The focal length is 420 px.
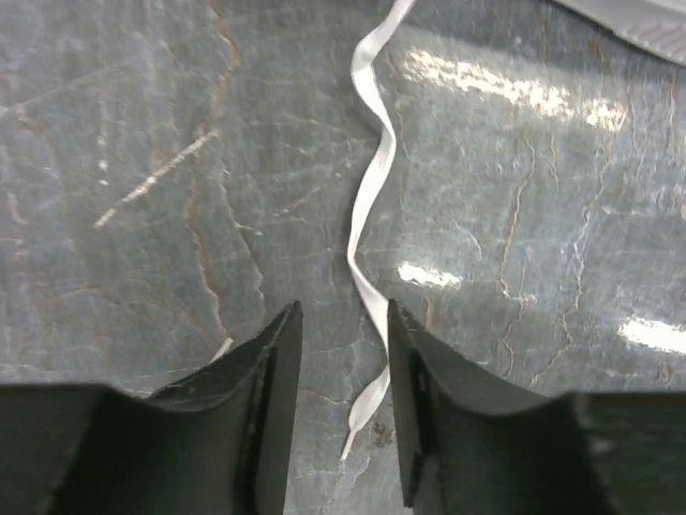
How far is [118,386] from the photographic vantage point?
19.4cm

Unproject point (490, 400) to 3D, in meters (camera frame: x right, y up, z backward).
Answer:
(0.024, -0.024, -0.071)

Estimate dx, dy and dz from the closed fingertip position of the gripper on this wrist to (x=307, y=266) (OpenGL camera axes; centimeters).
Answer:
(-1.7, 1.5, -3.5)

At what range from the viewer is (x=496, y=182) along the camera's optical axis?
6.99 inches

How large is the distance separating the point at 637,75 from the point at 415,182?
3.92 inches

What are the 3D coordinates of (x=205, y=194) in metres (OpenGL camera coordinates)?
(-0.061, 0.027, -0.177)

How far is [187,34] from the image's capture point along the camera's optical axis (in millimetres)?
164

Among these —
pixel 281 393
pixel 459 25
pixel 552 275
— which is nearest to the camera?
pixel 281 393

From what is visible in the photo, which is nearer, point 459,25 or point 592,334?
point 459,25

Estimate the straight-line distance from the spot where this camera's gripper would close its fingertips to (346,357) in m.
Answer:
0.051

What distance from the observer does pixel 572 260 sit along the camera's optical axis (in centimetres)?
18.5

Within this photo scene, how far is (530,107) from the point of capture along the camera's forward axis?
172mm

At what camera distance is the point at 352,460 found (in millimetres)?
204

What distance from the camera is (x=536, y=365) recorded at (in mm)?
195

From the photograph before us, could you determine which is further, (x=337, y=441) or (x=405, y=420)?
(x=337, y=441)

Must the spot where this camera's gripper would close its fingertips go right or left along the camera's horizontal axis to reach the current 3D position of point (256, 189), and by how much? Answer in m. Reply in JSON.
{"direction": "left", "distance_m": 0.037}

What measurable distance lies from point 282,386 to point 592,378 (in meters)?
0.170

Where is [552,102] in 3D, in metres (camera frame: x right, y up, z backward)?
(0.083, 0.064, -0.171)

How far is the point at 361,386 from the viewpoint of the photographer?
19.6cm

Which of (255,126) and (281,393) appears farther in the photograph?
(255,126)

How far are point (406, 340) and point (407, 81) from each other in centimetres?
11.1

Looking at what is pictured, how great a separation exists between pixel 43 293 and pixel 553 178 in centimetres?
22.8

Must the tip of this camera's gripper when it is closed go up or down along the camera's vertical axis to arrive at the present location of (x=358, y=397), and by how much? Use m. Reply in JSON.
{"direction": "down", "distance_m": 0.046}

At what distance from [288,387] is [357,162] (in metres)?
0.105

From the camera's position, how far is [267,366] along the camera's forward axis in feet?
0.296

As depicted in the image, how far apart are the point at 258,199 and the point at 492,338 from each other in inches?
4.79

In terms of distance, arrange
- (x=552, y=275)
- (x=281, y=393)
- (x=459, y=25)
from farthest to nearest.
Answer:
(x=552, y=275) > (x=459, y=25) > (x=281, y=393)
